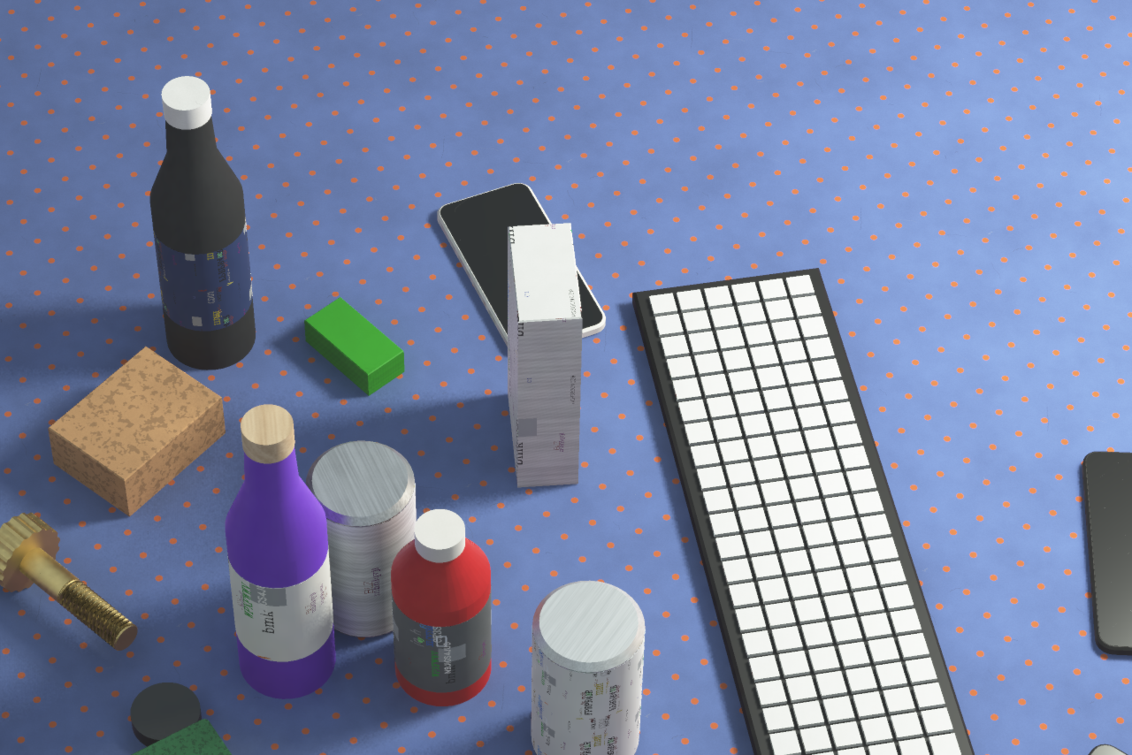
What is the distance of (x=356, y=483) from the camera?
1998mm

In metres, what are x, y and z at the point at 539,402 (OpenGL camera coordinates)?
(-0.016, -0.016, -2.087)

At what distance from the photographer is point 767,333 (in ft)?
7.277

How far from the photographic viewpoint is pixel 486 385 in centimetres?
220.8

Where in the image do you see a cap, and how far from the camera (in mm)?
(163, 712), 2022 mm

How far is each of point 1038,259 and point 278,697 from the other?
2.055ft

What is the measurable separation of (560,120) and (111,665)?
55.3 centimetres

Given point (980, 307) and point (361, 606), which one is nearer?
point (361, 606)

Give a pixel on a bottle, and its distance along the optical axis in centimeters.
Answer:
(279, 565), 193.8 centimeters

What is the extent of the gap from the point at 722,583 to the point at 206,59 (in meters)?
0.599

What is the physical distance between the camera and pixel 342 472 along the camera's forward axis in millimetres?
2003

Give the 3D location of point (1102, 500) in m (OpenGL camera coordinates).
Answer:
(0.347, -0.080, -2.141)

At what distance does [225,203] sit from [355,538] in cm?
25.5

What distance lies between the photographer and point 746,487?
2133 mm

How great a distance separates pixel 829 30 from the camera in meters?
2.431

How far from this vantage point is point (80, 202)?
2.310m

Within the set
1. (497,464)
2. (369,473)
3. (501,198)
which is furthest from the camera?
(501,198)

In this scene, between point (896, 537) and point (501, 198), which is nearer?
point (896, 537)

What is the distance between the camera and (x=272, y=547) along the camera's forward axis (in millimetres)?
1931
